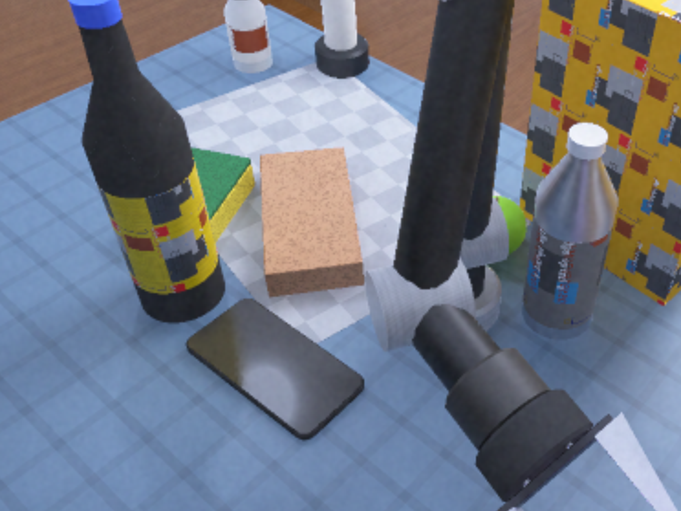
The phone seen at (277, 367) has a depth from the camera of 28 inches.
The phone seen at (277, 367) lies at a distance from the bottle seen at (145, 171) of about 8 inches.
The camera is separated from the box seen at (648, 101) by 24 inches.
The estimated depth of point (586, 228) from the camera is 24 inches.
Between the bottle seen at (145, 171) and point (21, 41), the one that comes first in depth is the bottle seen at (145, 171).
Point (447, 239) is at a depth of 20 inches.
